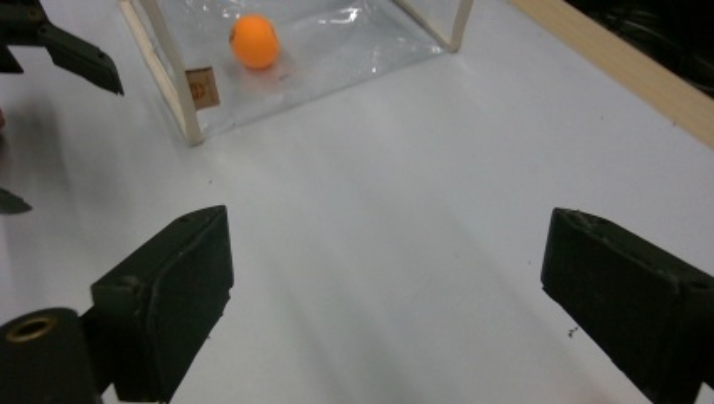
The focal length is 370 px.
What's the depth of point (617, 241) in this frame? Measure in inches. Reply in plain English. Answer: It's 3 inches away.
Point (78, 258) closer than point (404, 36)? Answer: Yes
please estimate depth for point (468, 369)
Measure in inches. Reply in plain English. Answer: I'd estimate 8 inches.
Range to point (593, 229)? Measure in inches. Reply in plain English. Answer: I'd estimate 3 inches.
